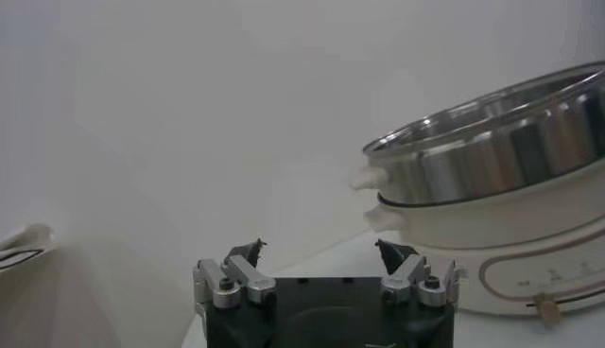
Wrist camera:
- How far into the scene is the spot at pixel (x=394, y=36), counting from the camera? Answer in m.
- 0.715 metres
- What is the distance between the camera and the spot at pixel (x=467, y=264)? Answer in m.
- 0.337 metres
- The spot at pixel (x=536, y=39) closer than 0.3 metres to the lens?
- No
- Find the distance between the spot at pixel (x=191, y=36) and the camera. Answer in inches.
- 25.6 inches
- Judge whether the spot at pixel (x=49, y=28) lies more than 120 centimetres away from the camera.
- No
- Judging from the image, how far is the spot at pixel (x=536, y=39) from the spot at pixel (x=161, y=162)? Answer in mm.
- 940 millimetres
